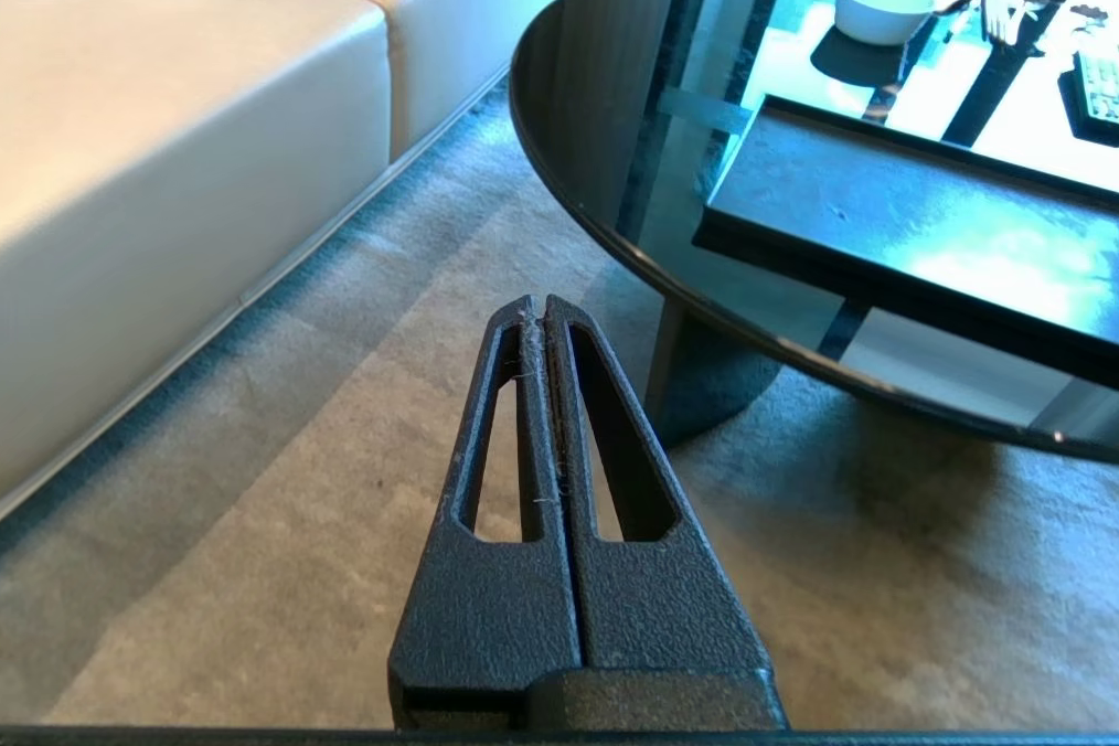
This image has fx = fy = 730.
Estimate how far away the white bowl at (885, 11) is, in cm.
87.8
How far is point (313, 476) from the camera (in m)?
0.973
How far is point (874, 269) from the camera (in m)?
0.594
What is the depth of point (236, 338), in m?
1.145
